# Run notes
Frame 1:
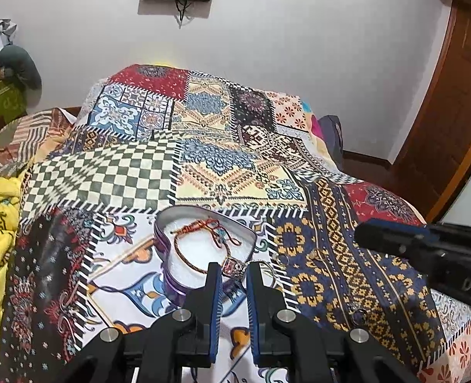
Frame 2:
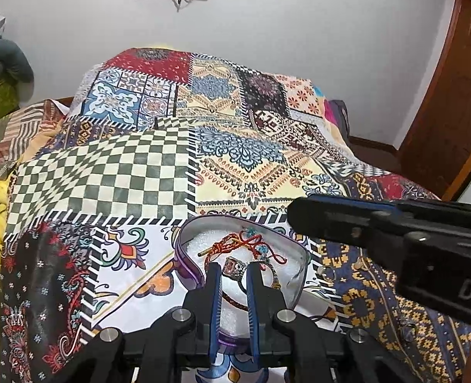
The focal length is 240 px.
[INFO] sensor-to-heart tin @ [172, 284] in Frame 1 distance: 0.177 metres
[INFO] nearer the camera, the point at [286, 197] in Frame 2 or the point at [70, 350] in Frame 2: The point at [70, 350] in Frame 2
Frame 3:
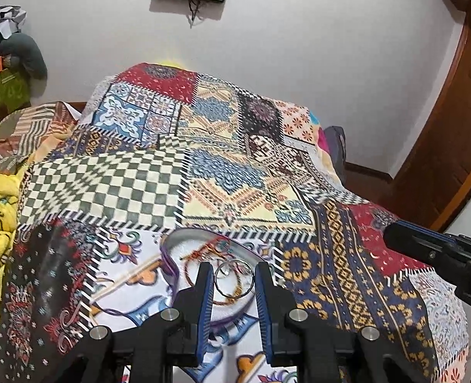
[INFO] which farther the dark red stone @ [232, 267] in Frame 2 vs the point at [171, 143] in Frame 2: The point at [171, 143] in Frame 2
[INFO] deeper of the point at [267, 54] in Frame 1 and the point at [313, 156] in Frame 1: The point at [267, 54] in Frame 1
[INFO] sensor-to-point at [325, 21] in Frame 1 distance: 1.174 metres
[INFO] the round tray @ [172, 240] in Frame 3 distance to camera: 0.216 metres
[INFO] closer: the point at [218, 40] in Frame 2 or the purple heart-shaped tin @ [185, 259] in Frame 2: The purple heart-shaped tin @ [185, 259] in Frame 2
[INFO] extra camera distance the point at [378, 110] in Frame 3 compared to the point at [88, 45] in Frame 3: 0.542 metres
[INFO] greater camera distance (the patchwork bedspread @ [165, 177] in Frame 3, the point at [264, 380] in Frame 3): The patchwork bedspread @ [165, 177] in Frame 3
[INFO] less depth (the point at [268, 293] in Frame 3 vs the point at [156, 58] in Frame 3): The point at [268, 293] in Frame 3
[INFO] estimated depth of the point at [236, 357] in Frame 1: 0.156 metres
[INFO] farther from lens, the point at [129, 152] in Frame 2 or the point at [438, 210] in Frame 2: The point at [129, 152] in Frame 2
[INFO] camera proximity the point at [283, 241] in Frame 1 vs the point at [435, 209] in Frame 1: The point at [283, 241] in Frame 1
